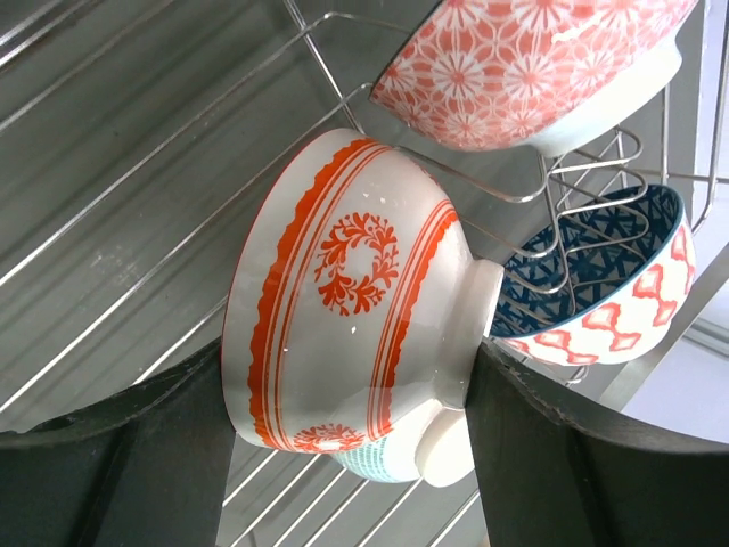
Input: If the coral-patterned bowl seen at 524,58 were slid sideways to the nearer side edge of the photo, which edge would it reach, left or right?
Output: Right.
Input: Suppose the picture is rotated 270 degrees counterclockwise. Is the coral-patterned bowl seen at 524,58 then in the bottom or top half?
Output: Bottom.
